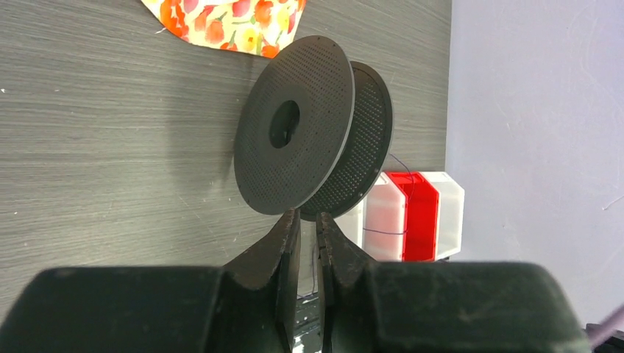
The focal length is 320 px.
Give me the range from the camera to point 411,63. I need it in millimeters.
Around 679 mm.
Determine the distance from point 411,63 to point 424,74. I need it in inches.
Around 2.3 in.
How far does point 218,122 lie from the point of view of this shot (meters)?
Around 0.403 m.
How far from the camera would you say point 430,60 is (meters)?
Around 0.730 m.
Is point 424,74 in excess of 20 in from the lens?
Yes.
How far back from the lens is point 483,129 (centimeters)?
Around 76.8 cm.
